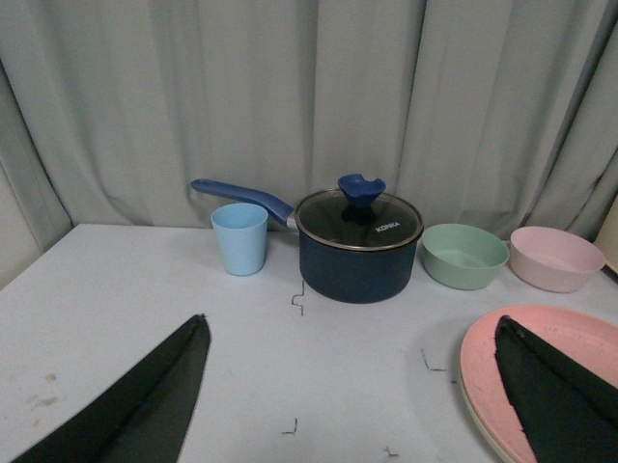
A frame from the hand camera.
my fingertips and the cream plate at pixel x=470, y=413: how far apart? Measure in inches. about 13 inches
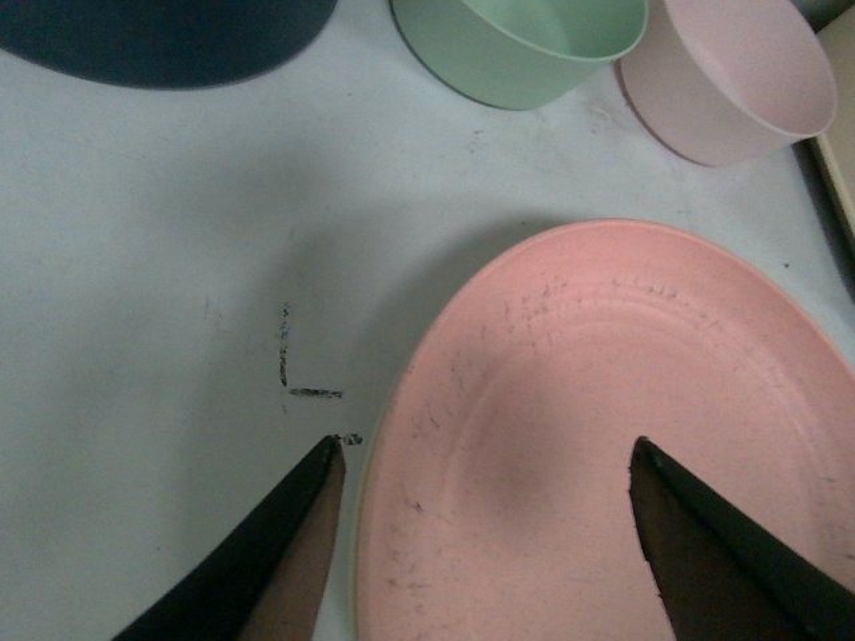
my fingertips and the pink plate at pixel x=601, y=428: how far apart? Measure in inches. about 4 inches
